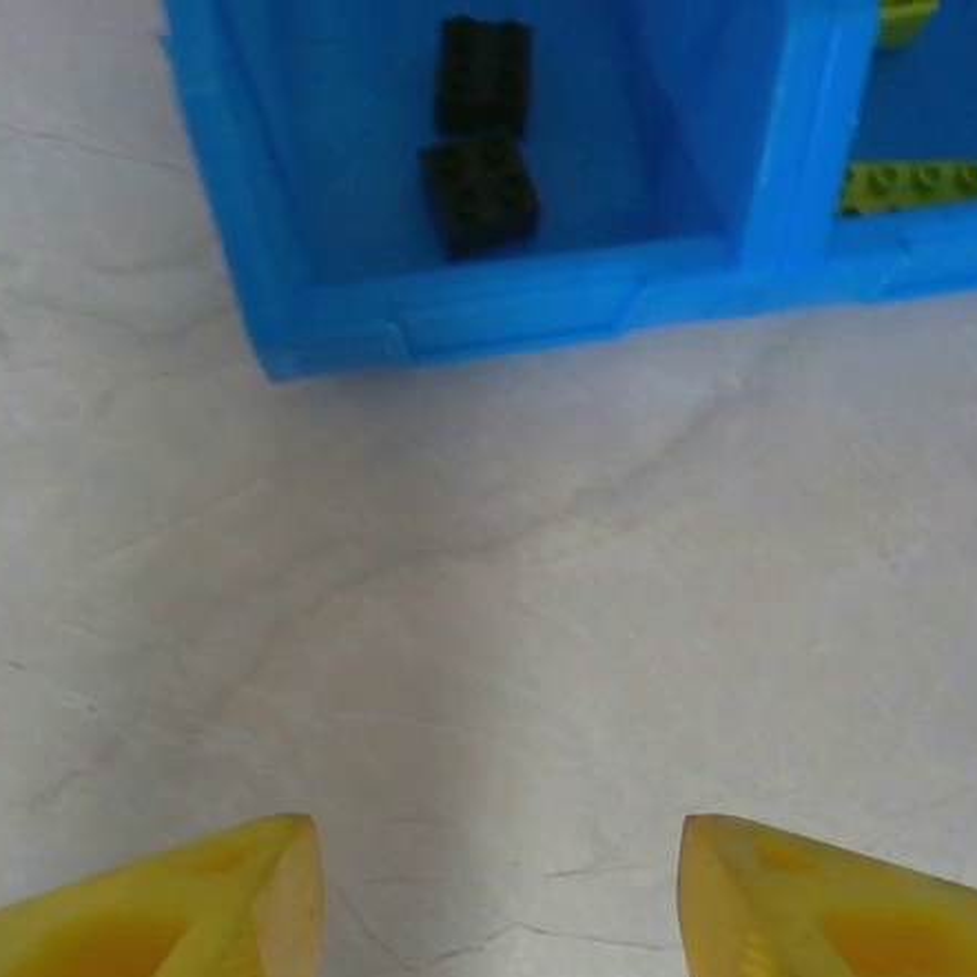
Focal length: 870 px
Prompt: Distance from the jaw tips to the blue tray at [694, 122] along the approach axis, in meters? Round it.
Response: 0.22 m

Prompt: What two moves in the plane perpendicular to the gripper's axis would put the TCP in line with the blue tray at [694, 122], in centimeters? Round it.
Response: right: 6 cm; up: 7 cm

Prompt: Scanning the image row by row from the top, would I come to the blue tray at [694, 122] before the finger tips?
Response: yes

